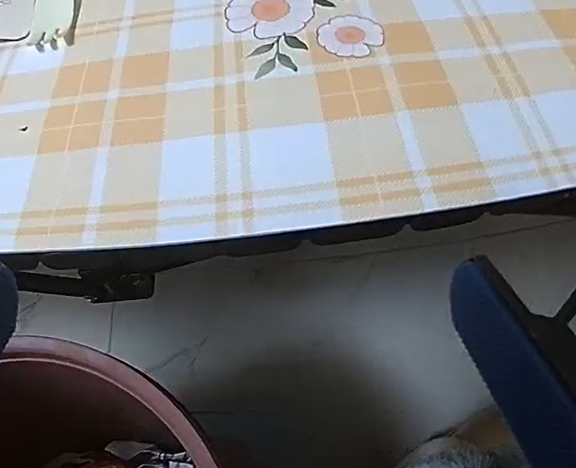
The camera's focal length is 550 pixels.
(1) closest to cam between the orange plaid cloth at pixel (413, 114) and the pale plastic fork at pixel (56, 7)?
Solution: The orange plaid cloth.
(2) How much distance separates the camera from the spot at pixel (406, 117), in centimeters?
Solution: 18.2 cm.
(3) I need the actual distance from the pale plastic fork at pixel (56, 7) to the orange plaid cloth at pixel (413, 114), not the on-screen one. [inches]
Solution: The distance is about 6.9 in.
